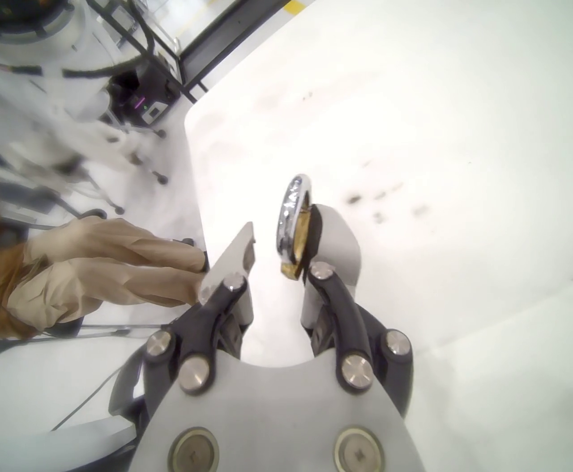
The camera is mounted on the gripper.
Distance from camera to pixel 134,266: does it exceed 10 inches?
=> Yes.
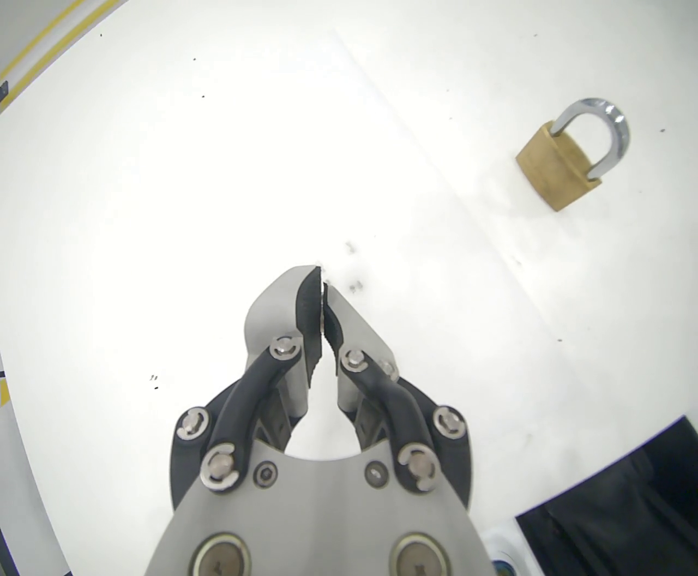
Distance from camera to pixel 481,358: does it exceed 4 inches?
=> Yes.
